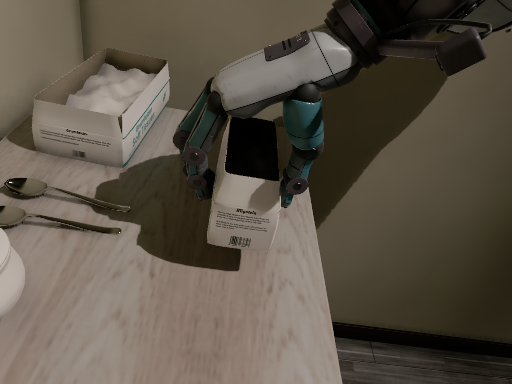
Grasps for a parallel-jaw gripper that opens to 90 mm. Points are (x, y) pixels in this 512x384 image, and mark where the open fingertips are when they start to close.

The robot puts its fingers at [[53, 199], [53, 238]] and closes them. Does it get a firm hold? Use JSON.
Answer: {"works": false, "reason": "finger_hits_object"}

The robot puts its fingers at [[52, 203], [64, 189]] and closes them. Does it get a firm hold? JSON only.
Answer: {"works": true}

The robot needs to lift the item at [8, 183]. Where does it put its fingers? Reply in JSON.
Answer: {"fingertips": [[47, 210], [68, 183]]}

